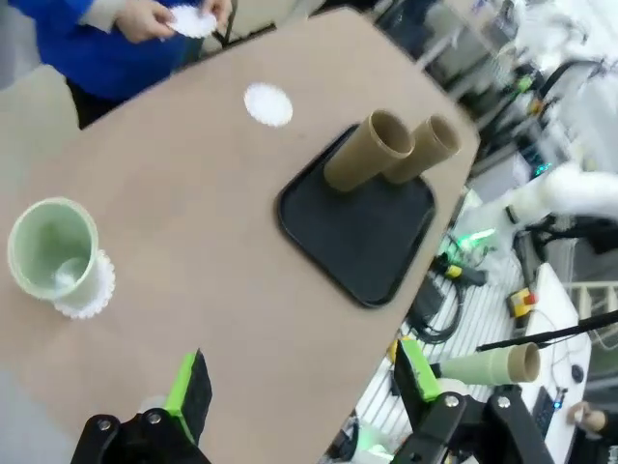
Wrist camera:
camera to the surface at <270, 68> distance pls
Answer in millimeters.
656 millimeters.

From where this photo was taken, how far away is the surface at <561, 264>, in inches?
114.9 inches.

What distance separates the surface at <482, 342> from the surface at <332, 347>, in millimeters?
613 millimeters.

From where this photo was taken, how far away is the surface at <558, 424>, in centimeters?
88.5 centimeters.

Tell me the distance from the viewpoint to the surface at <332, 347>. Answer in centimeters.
51.9 centimeters.

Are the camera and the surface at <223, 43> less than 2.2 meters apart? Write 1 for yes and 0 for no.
1

